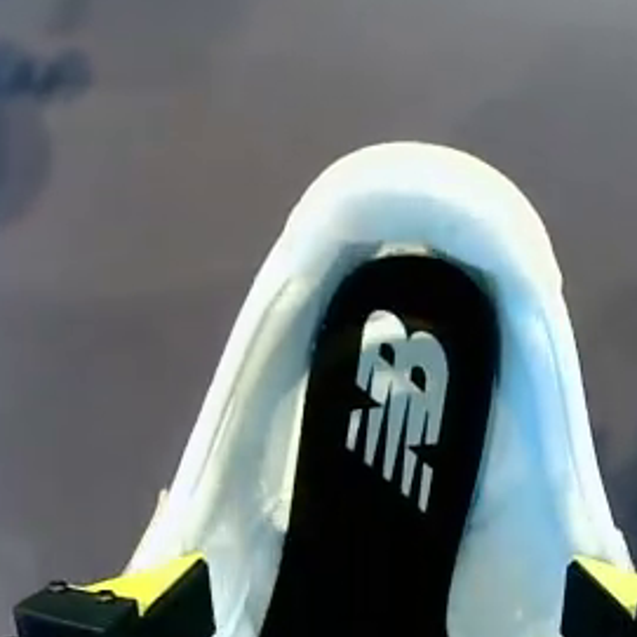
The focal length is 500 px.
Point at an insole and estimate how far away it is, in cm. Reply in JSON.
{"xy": [407, 342], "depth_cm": 14.4}
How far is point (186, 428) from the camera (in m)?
0.193
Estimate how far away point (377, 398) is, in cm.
14.7
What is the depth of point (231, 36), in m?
0.205
